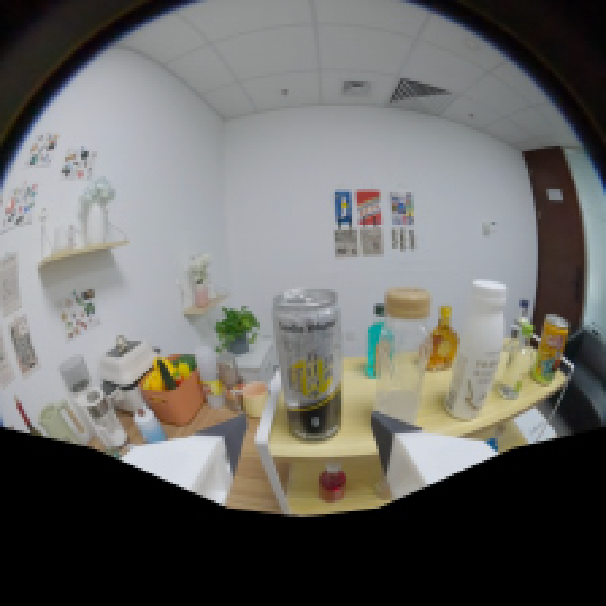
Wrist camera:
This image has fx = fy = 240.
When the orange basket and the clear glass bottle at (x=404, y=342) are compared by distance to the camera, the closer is the clear glass bottle.
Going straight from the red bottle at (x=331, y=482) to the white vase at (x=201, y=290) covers one hundred thirty centimetres.
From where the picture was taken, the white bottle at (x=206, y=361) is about sixty-seven centimetres away.
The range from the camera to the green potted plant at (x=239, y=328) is one hundred thirty-eight centimetres.
